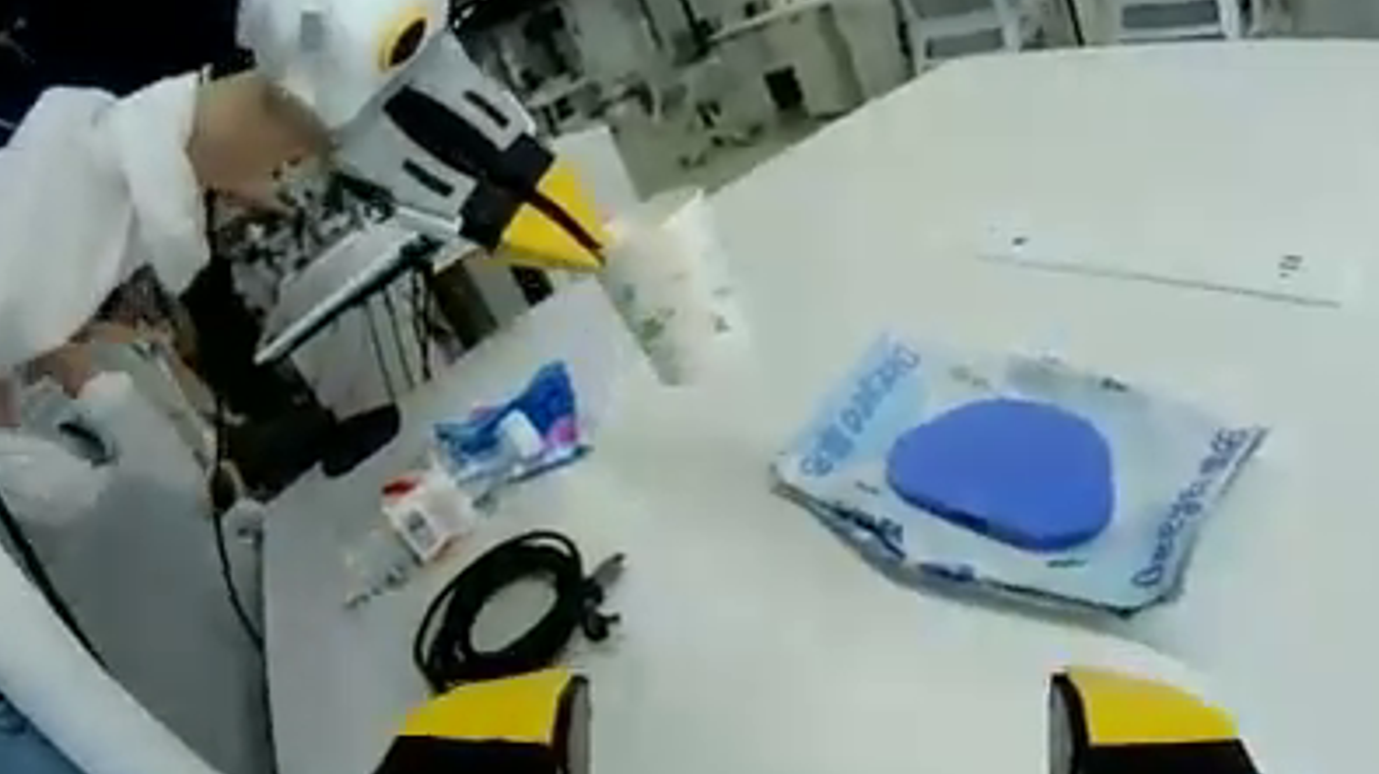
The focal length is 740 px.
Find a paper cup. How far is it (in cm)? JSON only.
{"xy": [666, 274], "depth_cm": 33.3}
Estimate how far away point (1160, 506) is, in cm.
26.0
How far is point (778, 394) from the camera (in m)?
0.458
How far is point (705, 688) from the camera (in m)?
0.281
